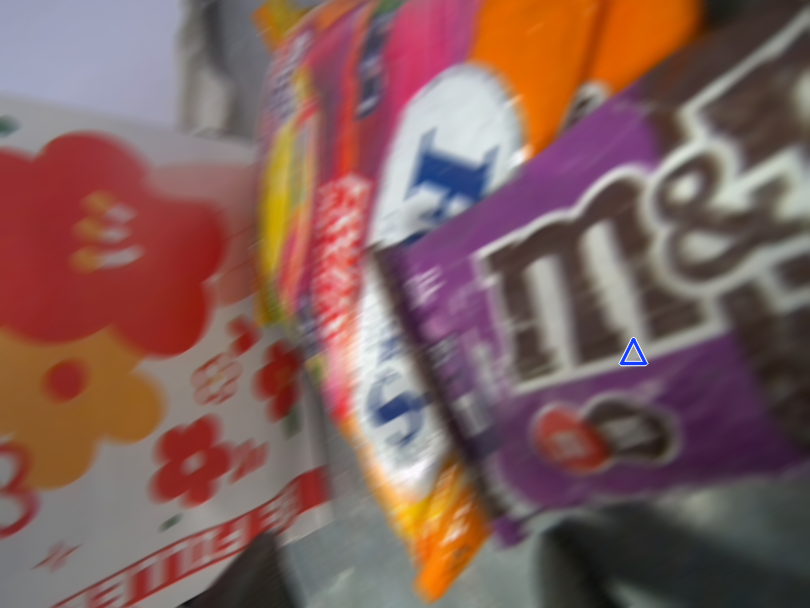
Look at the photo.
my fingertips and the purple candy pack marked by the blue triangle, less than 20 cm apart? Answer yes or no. Yes
